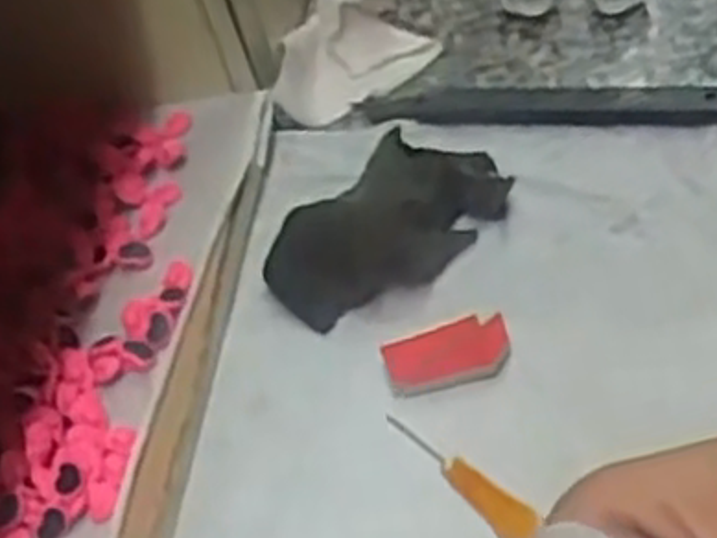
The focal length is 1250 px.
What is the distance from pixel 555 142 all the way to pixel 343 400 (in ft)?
0.440

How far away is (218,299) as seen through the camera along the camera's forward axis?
1.352 feet

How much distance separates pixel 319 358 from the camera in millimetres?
409

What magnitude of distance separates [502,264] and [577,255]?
26 millimetres

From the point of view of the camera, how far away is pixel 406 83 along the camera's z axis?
501 millimetres

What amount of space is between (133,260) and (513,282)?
12.8cm

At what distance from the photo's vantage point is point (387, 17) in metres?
0.533

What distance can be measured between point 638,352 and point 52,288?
0.192 m

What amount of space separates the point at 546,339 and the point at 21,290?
0.570 feet

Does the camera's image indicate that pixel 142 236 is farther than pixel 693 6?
No

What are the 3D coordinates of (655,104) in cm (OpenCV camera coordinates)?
(10.9, -6.0, 45.8)

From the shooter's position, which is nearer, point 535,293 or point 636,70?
point 535,293

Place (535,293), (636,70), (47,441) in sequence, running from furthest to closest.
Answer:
(636,70), (535,293), (47,441)

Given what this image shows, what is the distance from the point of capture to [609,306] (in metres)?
0.395

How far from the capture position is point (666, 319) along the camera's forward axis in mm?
388

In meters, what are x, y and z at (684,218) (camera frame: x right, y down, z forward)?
(0.109, -0.017, 0.415)

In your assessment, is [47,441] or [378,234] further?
[378,234]

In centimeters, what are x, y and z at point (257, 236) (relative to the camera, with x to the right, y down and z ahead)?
(-3.6, -1.1, 45.0)

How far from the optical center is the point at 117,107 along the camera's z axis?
0.472 m

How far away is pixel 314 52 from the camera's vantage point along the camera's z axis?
0.517 m

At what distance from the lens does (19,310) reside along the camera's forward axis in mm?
418

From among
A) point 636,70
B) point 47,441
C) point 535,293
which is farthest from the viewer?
point 636,70

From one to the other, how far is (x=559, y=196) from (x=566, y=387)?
8.5cm
